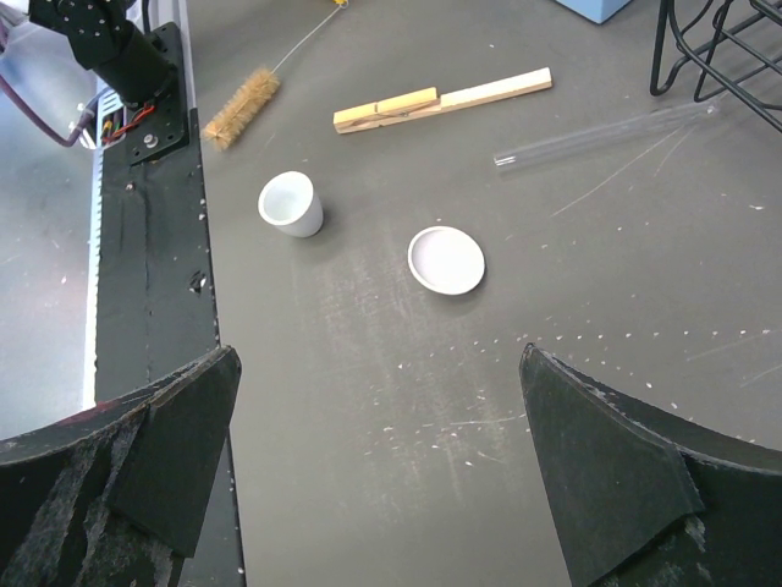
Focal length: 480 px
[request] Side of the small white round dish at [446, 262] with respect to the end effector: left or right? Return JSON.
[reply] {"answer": "right"}
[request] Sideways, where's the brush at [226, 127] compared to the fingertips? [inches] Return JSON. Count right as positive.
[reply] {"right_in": -5.8}
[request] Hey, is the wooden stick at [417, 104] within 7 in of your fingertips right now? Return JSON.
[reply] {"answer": false}
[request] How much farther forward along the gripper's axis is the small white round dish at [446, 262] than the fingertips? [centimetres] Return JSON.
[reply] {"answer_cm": 14.9}
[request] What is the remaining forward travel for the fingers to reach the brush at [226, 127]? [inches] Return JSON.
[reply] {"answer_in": 12.8}
